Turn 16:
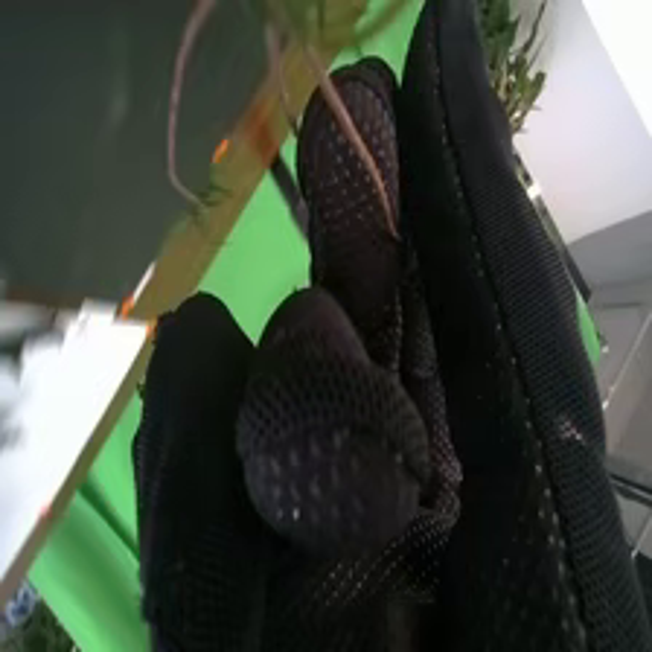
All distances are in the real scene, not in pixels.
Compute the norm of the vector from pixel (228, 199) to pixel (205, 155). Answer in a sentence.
The real-world distance between pixel (228, 199) and pixel (205, 155) is approximately 3.9 inches.

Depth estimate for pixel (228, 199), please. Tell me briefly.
In camera coordinates, pixel (228, 199) has a depth of 15.4 inches.

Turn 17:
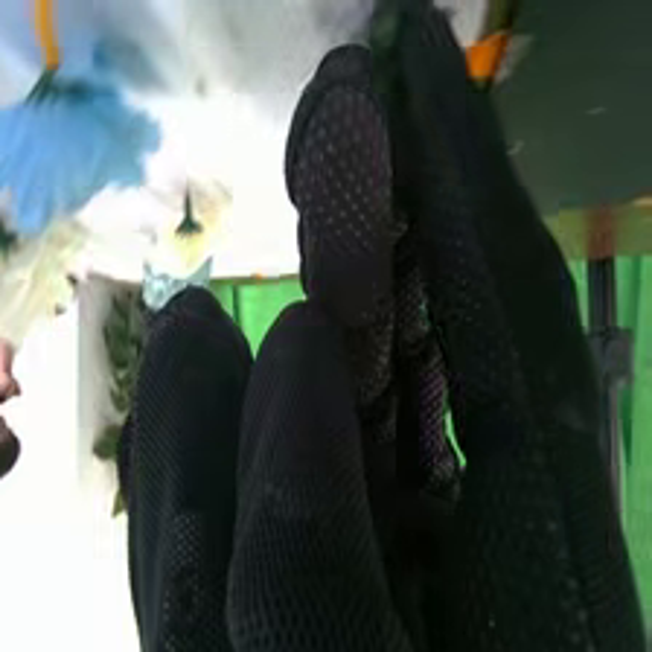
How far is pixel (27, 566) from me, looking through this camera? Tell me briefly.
The z-distance from the camera to pixel (27, 566) is 90.0 inches.

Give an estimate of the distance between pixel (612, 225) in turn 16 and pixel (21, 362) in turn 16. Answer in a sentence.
A straight line from pixel (612, 225) in turn 16 to pixel (21, 362) in turn 16 would be 170.7 inches long.

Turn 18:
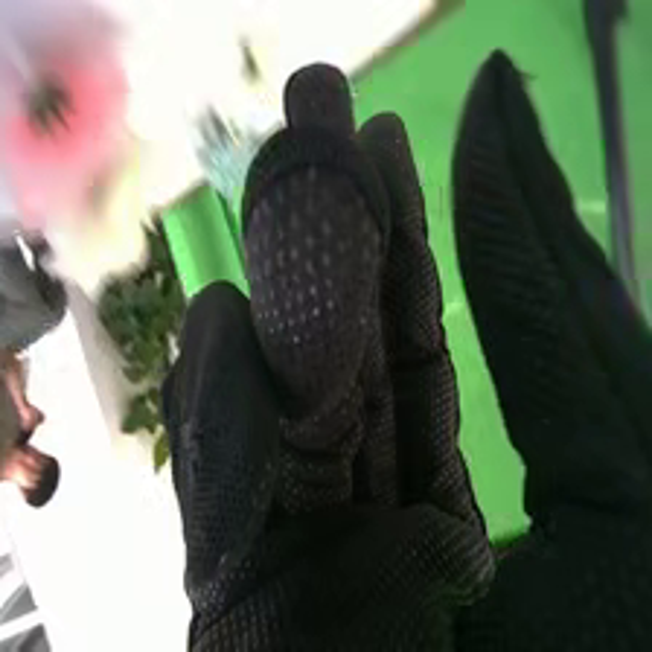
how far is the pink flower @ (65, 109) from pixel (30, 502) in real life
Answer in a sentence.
distance from pixel (30, 502) to the pink flower @ (65, 109) is roughly 96.2 inches

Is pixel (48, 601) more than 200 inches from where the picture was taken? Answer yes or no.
no

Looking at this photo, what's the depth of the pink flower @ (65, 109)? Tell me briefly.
The pink flower @ (65, 109) is at a depth of 4.8 inches.

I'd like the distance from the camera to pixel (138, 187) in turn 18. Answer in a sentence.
From where the picture was taken, pixel (138, 187) in turn 18 is about 8.6 inches away.

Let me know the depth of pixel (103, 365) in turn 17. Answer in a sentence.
From where the picture was taken, pixel (103, 365) in turn 17 is about 101.6 inches away.

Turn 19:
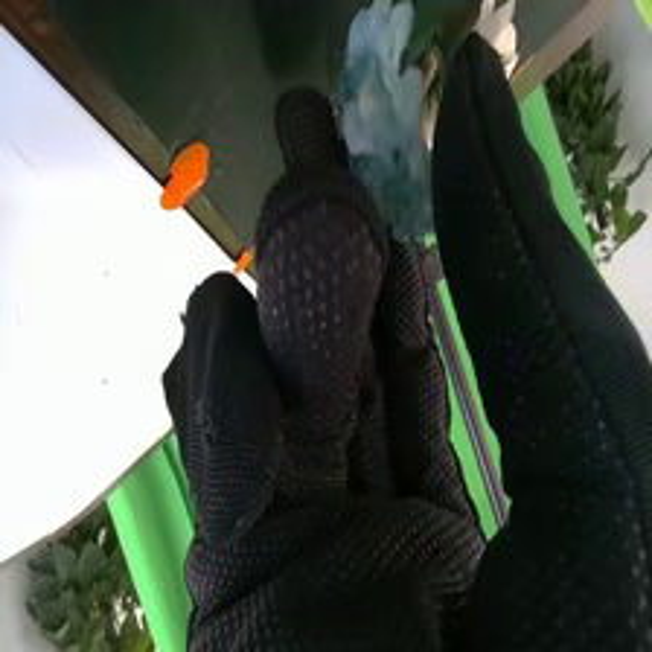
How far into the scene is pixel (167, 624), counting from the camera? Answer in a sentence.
Seen from the camera, pixel (167, 624) lies at a depth of 50.4 inches.

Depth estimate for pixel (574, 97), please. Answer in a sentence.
From the viewpoint of this photo, pixel (574, 97) is 110.2 inches away.

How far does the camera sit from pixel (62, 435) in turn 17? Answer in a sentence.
The distance between the lens and pixel (62, 435) in turn 17 is 94.5 inches.

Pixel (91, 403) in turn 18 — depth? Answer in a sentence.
The range from the camera to pixel (91, 403) in turn 18 is 98.0 inches.

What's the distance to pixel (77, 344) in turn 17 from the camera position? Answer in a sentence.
The distance between the lens and pixel (77, 344) in turn 17 is 97.6 inches.

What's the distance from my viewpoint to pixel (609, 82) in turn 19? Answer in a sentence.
Seen from the camera, pixel (609, 82) in turn 19 lies at a depth of 110.8 inches.

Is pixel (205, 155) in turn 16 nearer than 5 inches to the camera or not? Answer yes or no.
no

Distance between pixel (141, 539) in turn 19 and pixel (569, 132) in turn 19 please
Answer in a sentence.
The distance of pixel (141, 539) in turn 19 from pixel (569, 132) in turn 19 is about 137.9 inches.

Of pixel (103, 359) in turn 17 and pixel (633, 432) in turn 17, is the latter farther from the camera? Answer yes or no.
no

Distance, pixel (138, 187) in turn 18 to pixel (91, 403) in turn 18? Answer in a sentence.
The estimated distance from pixel (91, 403) in turn 18 to pixel (138, 187) in turn 18 is 112.4 inches.

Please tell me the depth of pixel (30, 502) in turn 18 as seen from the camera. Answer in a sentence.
Along the camera's viewing axis, pixel (30, 502) in turn 18 is 73.2 inches out.

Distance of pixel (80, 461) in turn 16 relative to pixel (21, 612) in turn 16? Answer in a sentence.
The 3D distance between pixel (21, 612) in turn 16 and pixel (80, 461) in turn 16 comes to 107.7 inches.

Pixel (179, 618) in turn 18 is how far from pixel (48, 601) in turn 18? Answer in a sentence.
The estimated distance from pixel (179, 618) in turn 18 to pixel (48, 601) in turn 18 is 39.4 inches.

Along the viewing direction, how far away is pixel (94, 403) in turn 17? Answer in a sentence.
Looking through the camera, pixel (94, 403) in turn 17 is about 99.7 inches away.

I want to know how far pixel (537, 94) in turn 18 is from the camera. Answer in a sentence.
From the lens, pixel (537, 94) in turn 18 is about 44.6 inches away.

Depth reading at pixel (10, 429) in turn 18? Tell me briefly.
The depth of pixel (10, 429) in turn 18 is 70.1 inches.

